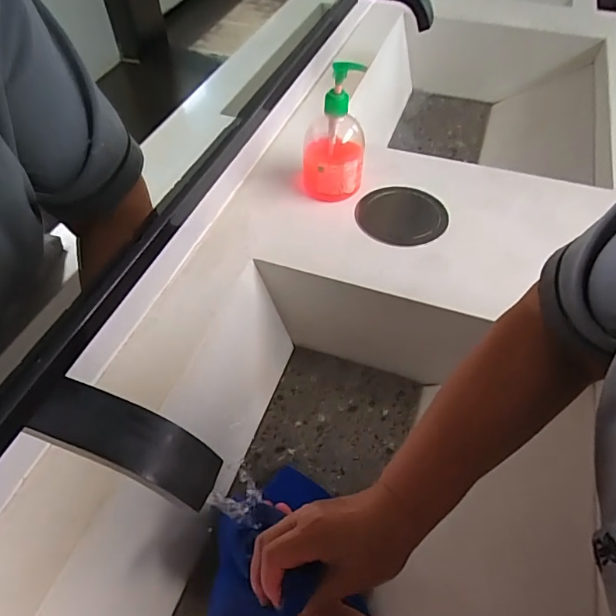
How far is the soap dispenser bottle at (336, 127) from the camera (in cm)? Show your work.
Edge pixels: (338, 60), (330, 202)
True size ≈ 18.8 cm
Size in the image = sqrt((338 - 330)^2 + (202 - 60)^2) = 142 px
Focal length ≈ 460 px
Depth = focal length * true size / size in the image = 460 * 18.8 / 142 = 60.9 cm
